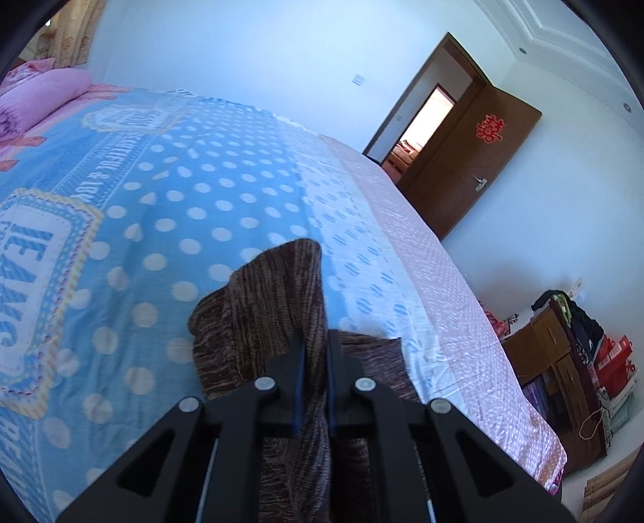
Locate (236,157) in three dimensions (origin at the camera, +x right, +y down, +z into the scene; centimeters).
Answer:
(-18.6, -27.9, 52.0)

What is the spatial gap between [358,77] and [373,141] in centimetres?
68.6

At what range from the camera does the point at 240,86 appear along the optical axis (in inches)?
56.04

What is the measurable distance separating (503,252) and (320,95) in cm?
208.4

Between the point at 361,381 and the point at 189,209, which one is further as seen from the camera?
the point at 189,209

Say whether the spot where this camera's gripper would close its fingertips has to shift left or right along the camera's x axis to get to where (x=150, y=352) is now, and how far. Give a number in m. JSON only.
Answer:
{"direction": "left", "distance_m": 0.164}

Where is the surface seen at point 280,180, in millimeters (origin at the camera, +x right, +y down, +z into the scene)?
(-78, -216, 535)

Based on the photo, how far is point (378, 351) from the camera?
30.8cm

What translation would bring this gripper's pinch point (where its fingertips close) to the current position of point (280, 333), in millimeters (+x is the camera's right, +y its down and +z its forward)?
(-17, -5, -10)

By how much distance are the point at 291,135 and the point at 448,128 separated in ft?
7.522

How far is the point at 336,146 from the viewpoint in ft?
3.479

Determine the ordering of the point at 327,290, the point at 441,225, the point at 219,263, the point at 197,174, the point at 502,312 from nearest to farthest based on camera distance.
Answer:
the point at 219,263
the point at 327,290
the point at 197,174
the point at 502,312
the point at 441,225

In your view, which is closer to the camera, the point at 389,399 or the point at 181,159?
the point at 389,399

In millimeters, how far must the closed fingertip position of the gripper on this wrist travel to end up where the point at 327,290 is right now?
237

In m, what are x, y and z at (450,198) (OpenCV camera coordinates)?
(1.379, -0.773, 2.146)

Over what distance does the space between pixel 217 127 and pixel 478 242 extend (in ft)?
7.457

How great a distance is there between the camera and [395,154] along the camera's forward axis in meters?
4.343

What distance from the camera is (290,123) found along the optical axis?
1.020 metres

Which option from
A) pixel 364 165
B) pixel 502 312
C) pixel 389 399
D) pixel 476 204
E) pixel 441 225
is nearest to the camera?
pixel 389 399

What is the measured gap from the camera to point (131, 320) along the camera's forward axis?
204mm

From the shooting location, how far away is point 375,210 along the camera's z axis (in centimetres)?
70.2

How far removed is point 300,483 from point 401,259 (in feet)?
1.828

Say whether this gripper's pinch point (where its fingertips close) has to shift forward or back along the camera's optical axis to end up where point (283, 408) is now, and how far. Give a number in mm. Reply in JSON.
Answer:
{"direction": "back", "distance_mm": 59}

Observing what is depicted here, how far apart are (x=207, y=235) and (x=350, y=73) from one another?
2043mm

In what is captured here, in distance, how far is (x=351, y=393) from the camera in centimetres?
7.7

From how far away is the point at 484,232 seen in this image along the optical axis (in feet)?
6.148

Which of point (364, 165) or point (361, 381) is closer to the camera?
point (361, 381)
